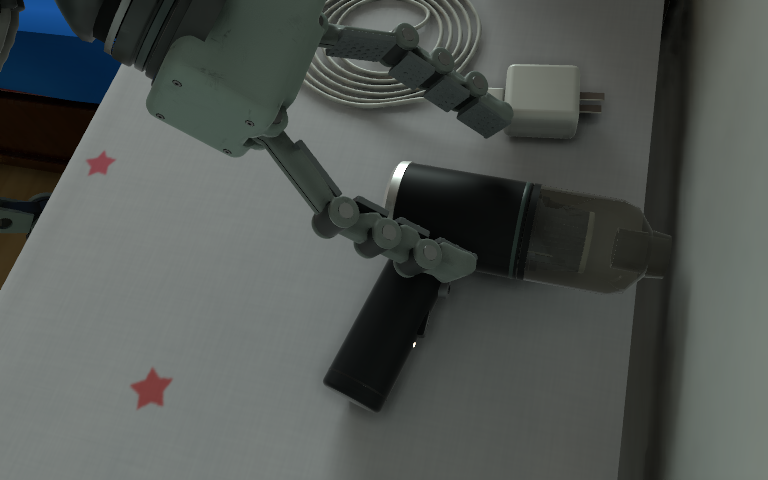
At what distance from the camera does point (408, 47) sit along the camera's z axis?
36.4 cm

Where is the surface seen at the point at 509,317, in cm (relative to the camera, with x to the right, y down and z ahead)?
(7.4, 4.6, 40.7)

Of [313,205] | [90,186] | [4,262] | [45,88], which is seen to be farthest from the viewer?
[4,262]

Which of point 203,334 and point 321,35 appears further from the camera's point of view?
point 203,334

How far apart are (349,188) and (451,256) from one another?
0.142m

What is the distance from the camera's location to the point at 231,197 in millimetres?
473

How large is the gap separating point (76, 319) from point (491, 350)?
26.6 centimetres

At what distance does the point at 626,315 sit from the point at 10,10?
34.8cm

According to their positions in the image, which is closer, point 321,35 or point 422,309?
point 321,35

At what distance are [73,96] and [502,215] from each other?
3.215 ft

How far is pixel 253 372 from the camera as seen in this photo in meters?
0.412

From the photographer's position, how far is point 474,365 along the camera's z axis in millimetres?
396

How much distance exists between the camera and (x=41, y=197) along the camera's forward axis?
112.5 centimetres

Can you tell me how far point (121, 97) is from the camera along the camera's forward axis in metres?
0.530

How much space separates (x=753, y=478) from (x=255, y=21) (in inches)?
10.33

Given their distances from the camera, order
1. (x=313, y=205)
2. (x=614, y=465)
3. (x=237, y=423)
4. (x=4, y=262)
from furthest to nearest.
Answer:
(x=4, y=262) → (x=237, y=423) → (x=614, y=465) → (x=313, y=205)

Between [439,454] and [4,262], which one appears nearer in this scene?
[439,454]

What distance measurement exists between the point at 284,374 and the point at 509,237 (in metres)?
0.155

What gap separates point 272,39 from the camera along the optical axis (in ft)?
1.005

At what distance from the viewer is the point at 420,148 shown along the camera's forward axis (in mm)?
472

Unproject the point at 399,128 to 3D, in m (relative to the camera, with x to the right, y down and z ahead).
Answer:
(0.011, -0.078, 0.483)

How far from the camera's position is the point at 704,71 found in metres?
0.426

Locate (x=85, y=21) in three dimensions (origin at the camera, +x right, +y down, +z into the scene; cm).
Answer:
(-12.5, -9.2, 28.7)
